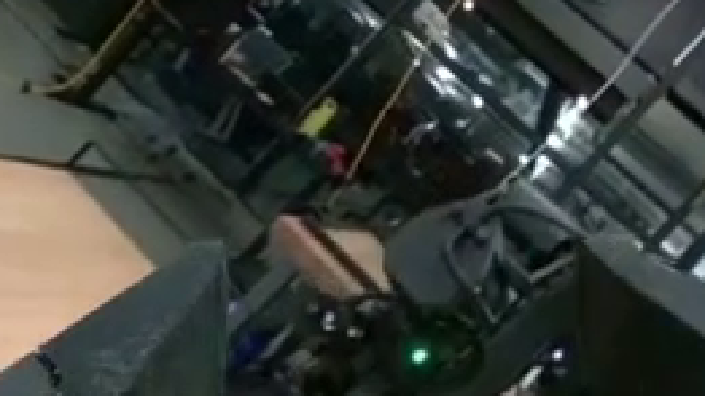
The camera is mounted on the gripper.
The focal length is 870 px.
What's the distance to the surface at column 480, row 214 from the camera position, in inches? About 21.8 in from the camera.
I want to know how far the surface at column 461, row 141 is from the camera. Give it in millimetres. The camera is 3531 mm from the surface at column 461, row 141.
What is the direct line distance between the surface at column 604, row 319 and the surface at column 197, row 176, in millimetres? roughly 3423 mm
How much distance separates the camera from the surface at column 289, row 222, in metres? About 1.926 m.
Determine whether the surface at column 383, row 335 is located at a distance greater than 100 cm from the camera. Nope.
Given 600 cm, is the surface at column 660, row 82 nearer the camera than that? Yep.
